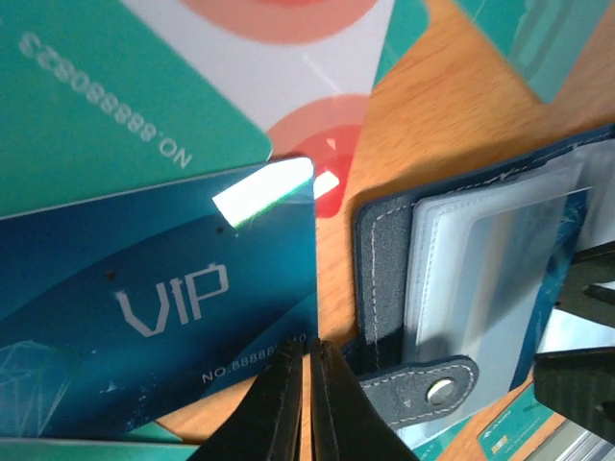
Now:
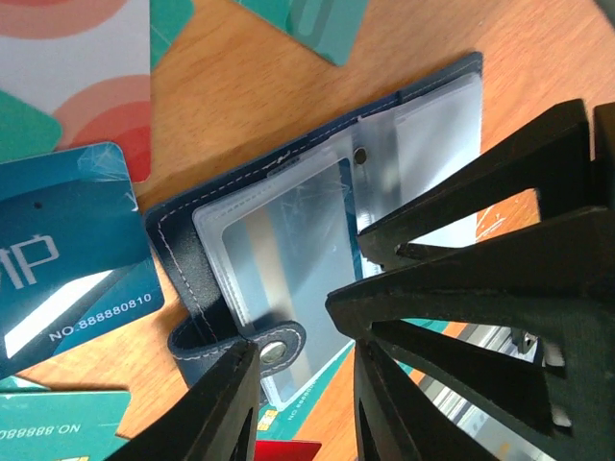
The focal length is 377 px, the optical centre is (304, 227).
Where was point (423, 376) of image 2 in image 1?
[525, 455]
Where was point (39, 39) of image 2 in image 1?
[278, 46]
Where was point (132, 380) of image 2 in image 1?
hidden
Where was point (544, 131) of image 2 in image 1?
moved
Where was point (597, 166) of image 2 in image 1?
out of view
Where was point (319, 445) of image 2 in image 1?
out of view
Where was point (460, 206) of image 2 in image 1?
moved
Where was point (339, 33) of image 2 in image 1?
[555, 65]
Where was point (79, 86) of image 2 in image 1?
[300, 102]
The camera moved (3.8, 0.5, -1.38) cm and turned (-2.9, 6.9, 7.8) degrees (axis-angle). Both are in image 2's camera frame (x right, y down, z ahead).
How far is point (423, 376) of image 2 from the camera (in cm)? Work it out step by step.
In image 1: (525, 455)
Lens distortion: small
With the camera's turn undone = (525, 455) rotated by (2.9, -6.9, -7.8) degrees = (488, 391)
Shift in x = 488 − 423 = 65 px
Pixels from centre = 488 − 304 = 184 px
Depth = (focal length × move right − pixels from centre × move ahead) / shift = (377 × 3.8 − 184 × (-1.38)) / 65 = (1432.6 − (-253.92)) / 65 = 1686.52 / 65 = 25.9 cm
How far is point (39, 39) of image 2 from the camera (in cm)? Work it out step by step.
In image 1: (278, 46)
Lens distortion: small
With the camera's turn undone = (278, 46) rotated by (2.9, -6.9, -7.8) degrees = (204, 27)
Shift in x = 204 − 39 = 165 px
Pixels from centre = 204 − 304 = -100 px
Depth = (focal length × move right − pixels from centre × move ahead) / shift = (377 × 3.8 − (-100) × (-1.38)) / 165 = (1432.6 − 138) / 165 = 1294.6 / 165 = 7.8 cm
